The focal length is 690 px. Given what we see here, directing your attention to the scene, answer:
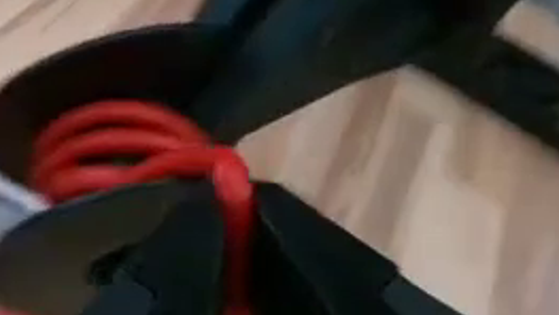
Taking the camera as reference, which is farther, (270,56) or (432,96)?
(432,96)

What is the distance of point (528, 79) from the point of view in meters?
0.516

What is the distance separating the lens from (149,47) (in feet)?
0.456

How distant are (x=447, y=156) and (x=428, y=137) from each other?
0.055ft

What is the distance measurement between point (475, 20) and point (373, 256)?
0.100 metres

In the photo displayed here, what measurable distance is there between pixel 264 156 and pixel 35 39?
0.148 m

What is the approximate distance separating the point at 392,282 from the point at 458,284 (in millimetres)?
341

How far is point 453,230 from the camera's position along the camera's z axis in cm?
42.6

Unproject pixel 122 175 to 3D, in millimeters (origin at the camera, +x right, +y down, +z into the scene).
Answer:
(-30, 3, 128)

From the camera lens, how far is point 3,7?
0.378 m

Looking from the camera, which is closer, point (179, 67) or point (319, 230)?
point (319, 230)

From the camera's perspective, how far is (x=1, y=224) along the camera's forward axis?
0.808 ft

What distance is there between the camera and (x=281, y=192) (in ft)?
0.329

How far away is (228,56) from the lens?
0.146 metres

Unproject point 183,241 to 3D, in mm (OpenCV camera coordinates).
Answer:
(-11, 10, 81)

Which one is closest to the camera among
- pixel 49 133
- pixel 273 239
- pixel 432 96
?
pixel 273 239

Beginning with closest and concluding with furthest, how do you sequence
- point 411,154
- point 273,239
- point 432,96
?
point 273,239, point 411,154, point 432,96

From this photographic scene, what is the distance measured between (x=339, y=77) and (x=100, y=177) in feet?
0.201

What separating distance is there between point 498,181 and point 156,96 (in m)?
0.369

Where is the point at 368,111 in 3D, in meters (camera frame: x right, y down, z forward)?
(0.055, -0.030, 0.461)

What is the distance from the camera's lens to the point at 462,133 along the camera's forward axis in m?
0.490

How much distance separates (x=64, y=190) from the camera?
131 mm

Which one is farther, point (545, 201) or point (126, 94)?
point (545, 201)
